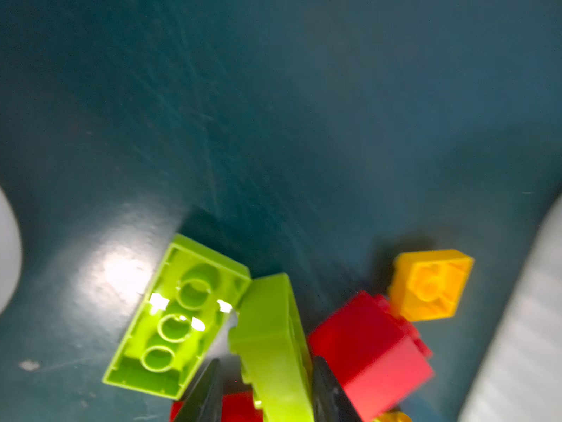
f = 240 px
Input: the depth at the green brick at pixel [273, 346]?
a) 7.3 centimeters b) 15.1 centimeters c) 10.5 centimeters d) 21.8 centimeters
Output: a
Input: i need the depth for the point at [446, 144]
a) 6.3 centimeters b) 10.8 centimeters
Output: b
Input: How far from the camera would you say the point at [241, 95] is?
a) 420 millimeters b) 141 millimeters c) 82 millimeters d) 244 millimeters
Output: c
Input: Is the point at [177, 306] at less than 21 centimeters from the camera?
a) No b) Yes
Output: b
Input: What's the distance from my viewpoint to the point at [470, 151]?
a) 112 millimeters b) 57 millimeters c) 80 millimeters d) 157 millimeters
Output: a
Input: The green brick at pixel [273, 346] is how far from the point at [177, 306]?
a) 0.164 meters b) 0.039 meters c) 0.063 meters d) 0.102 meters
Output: b
